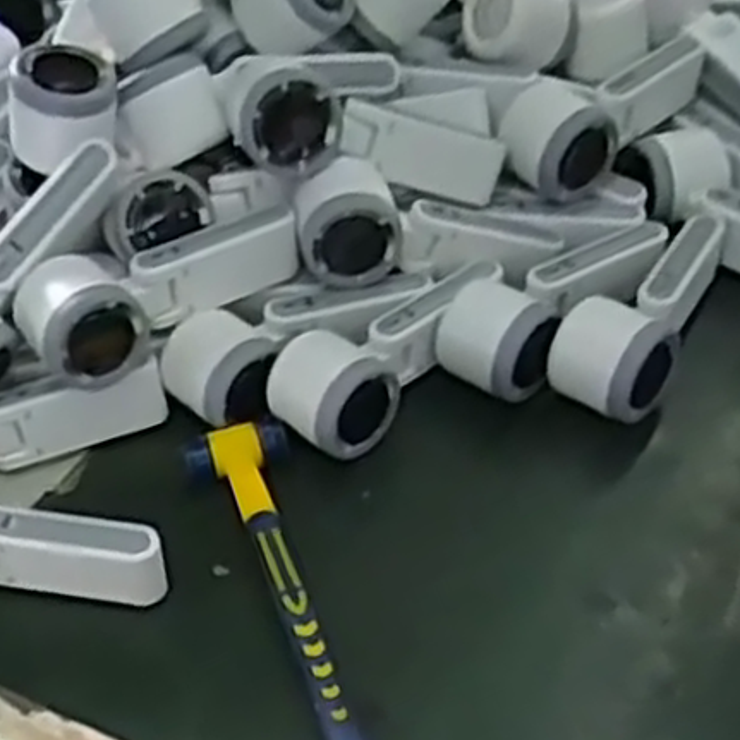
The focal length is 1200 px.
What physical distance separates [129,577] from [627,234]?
0.367m

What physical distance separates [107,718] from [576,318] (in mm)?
335

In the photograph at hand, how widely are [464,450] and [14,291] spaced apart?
0.263 m

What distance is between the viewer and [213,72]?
0.743 m

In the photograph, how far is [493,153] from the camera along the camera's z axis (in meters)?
0.754

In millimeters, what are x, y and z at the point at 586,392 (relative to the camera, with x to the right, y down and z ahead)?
(119, 14, 671)

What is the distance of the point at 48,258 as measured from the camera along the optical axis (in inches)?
26.01

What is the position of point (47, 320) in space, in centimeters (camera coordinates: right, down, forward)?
(-16.9, -2.5, 63.2)

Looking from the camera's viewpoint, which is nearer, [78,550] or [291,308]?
[78,550]

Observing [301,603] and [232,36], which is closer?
[301,603]

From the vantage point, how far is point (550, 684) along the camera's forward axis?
550mm

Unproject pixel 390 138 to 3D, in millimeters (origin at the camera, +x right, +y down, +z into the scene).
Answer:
(11, -133, 730)

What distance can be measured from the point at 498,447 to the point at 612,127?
0.713ft

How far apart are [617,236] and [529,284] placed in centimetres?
6.8

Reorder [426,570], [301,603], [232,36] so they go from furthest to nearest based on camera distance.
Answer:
[232,36]
[426,570]
[301,603]

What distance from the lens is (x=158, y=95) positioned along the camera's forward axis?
2.411 feet

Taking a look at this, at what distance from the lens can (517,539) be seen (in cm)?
65.4

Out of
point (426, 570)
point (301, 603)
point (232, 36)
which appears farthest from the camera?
point (232, 36)

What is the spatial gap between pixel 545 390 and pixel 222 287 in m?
0.194

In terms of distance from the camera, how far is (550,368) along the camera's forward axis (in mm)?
686

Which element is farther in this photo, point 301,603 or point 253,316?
point 253,316

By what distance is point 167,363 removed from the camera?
2.237 feet

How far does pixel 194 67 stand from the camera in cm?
73.5
